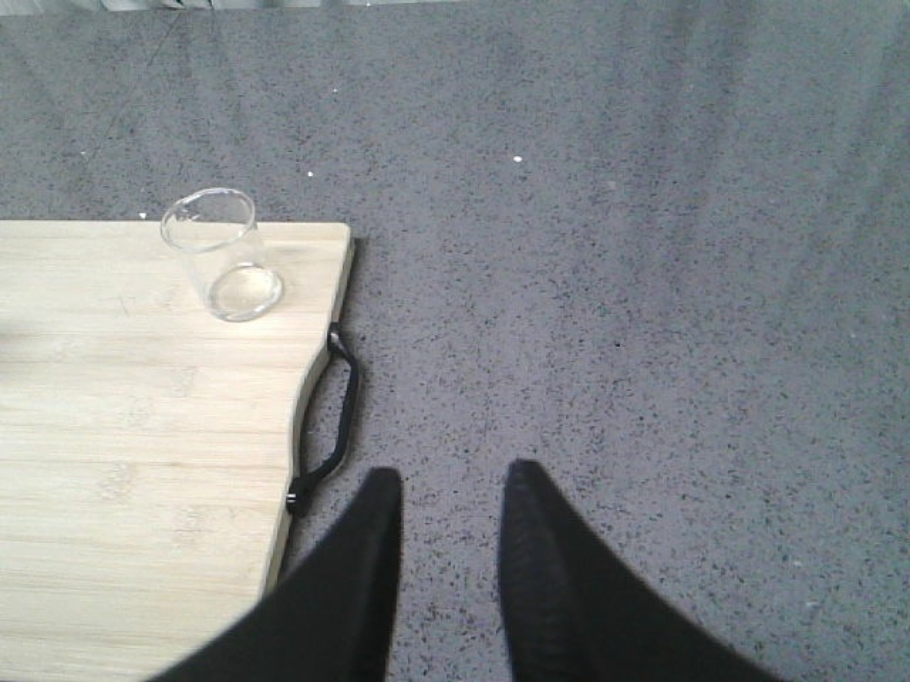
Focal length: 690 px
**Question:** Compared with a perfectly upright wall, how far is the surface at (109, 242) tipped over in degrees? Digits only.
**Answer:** 89

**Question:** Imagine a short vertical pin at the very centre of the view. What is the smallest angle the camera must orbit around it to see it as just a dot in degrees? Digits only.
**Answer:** 39

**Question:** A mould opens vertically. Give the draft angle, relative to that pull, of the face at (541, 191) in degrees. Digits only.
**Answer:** 90

